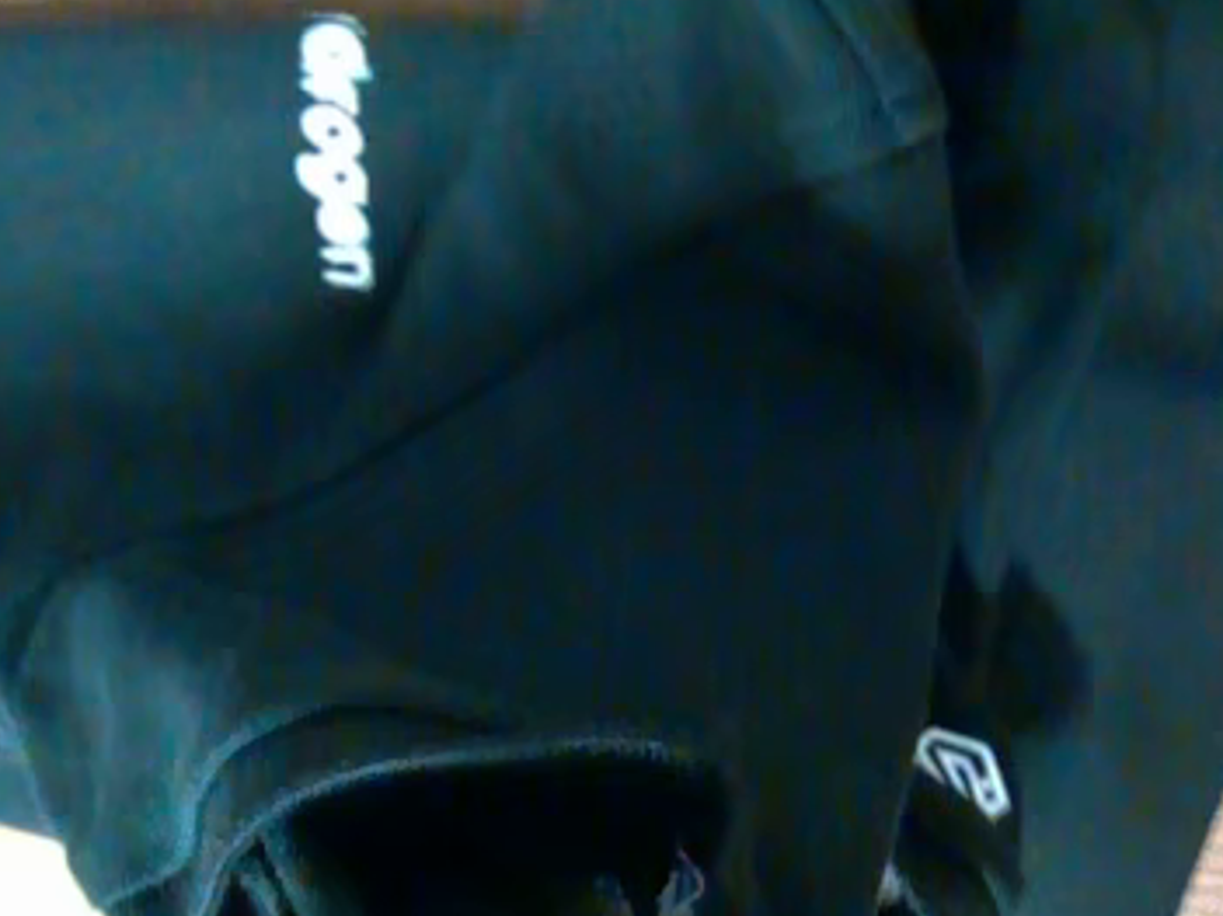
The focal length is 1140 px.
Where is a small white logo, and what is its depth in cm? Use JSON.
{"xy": [336, 57], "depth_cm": 20.3}
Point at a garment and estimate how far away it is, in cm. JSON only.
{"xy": [47, 440], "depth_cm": 23.5}
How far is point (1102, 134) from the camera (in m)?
0.181
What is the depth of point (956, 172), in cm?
18.6
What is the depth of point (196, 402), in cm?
22.8
